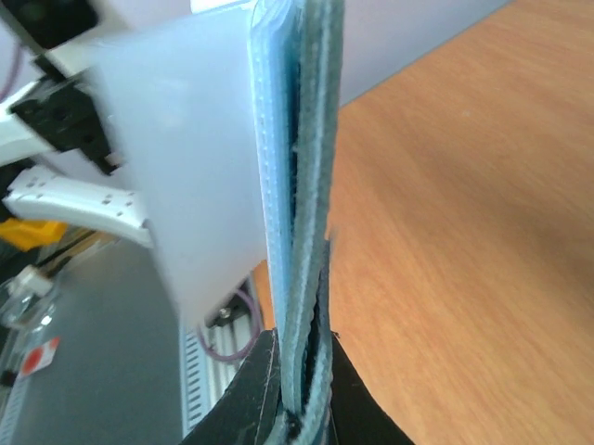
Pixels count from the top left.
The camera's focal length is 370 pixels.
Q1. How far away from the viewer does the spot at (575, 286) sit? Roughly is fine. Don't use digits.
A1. thirty-four centimetres

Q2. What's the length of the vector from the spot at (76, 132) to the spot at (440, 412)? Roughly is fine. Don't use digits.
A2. thirty-seven centimetres

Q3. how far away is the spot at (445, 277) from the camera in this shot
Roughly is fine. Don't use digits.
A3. forty centimetres

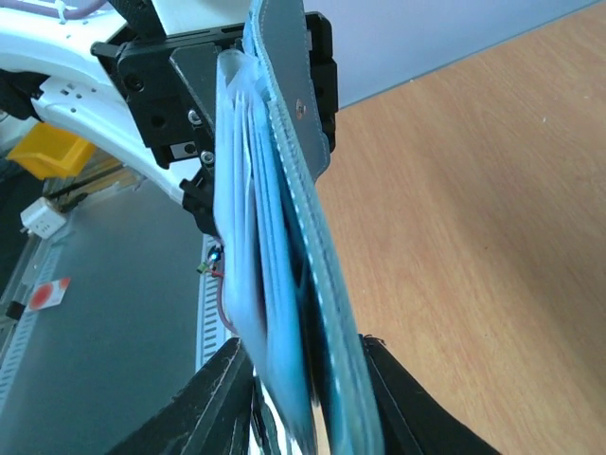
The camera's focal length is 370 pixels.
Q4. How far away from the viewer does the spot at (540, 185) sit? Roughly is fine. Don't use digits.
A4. forty-four centimetres

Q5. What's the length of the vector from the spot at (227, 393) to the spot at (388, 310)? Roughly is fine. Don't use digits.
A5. thirty-seven centimetres

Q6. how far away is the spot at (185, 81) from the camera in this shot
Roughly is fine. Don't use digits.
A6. fourteen centimetres

